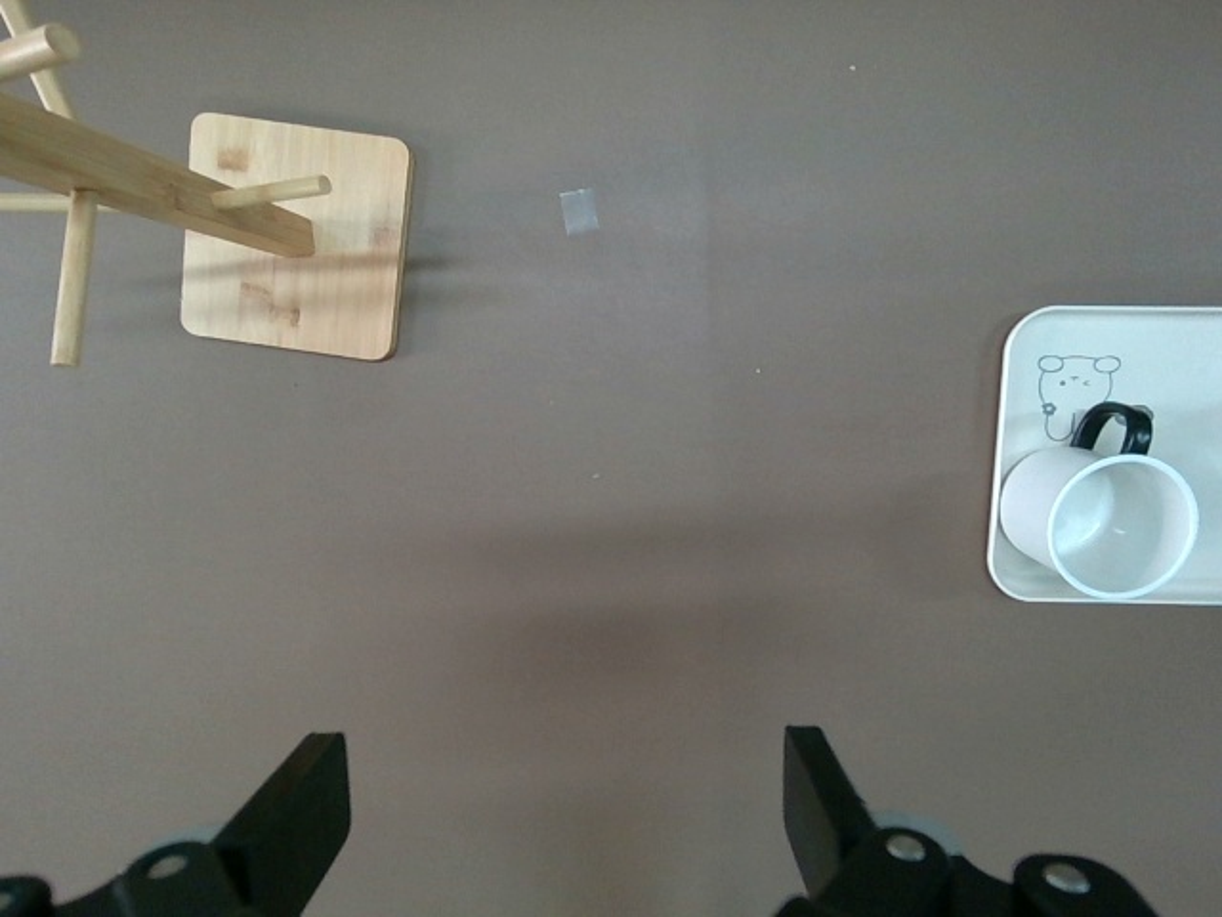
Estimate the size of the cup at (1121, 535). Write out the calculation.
Actual size: about 11.0 cm
Opposite edges: (1057, 448), (1159, 586)
Apparent size = sqrt((1159 - 1057)^2 + (586 - 448)^2) = 172 px
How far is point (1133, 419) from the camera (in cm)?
50.0
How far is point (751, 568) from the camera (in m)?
0.57
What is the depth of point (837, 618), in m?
0.57
